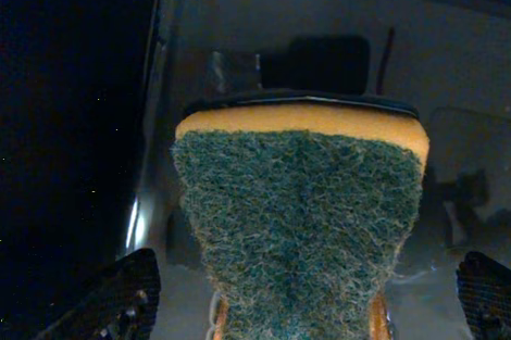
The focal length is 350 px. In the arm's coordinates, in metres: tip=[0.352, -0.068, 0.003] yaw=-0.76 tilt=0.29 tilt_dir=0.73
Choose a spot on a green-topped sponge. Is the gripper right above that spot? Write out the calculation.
Green-topped sponge: pixel (301, 210)
Spot straight below the gripper: (304, 270)
Error right in the image ~ -0.001 m
Error up in the image ~ 0.023 m
Image right, in the arm's axes = (cos(yaw), sin(yaw)) = (cos(-0.76), sin(-0.76)) = (0.725, -0.689)
Image up, in the arm's axes = (-sin(yaw), cos(yaw)) = (0.689, 0.725)
Move = error right * image right + error up * image up = -0.001 * (0.725, -0.689) + 0.023 * (0.689, 0.725) = (0.015, 0.017) m
Goal = tip + move = (0.352, -0.068) + (0.015, 0.017) = (0.367, -0.051) m
Distance to move = sqrt(0.015**2 + 0.017**2) = 0.023 m
Lined up (within 0.02 m)? 0.023 >= 0.02, so no
